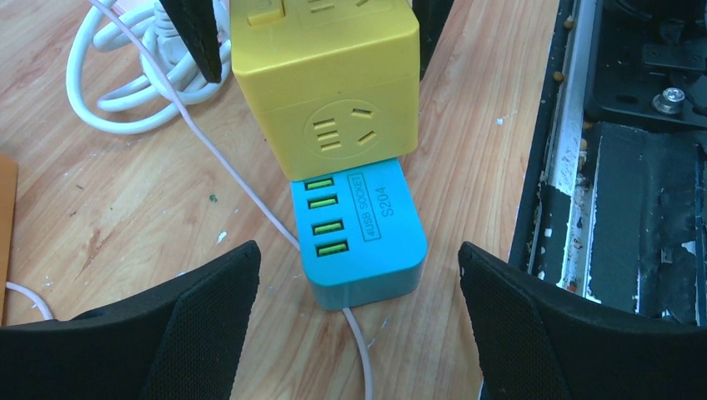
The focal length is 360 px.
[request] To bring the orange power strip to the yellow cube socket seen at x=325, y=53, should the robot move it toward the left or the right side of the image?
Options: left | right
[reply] right
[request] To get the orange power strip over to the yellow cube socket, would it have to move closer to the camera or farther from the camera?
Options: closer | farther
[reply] closer
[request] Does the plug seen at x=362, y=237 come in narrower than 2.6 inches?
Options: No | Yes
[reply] Yes
